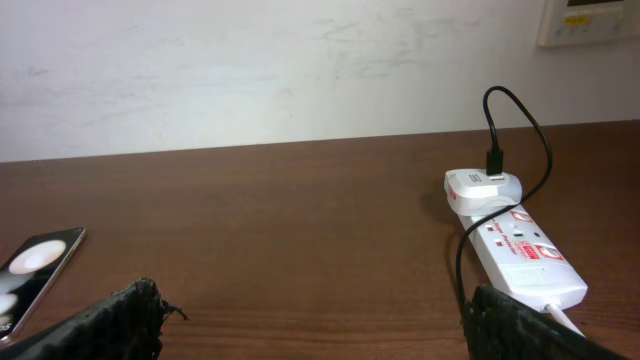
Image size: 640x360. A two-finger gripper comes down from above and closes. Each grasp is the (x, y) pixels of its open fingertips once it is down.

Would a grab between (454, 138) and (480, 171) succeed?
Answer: No

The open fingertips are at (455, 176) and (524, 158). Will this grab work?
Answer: No

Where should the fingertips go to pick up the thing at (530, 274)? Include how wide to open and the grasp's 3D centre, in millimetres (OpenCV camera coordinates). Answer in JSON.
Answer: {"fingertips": [[443, 208], [532, 207]], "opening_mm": 89, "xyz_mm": [180, 30, 342]}

